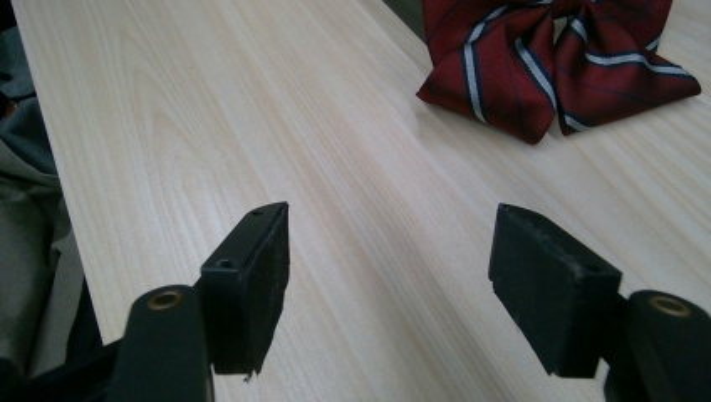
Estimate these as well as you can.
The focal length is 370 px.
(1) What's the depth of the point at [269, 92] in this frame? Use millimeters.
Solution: It's roughly 218 millimeters from the lens.
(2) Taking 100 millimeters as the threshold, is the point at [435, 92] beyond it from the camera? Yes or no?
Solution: Yes
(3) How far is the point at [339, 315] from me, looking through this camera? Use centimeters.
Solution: I'd say 16.7 centimeters.
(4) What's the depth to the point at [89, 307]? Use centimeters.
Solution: It's 25.3 centimeters away.
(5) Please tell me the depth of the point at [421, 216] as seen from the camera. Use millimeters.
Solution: The point at [421, 216] sits about 179 millimeters away.
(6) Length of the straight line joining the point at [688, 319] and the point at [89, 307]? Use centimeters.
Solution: I get 31.3 centimeters.
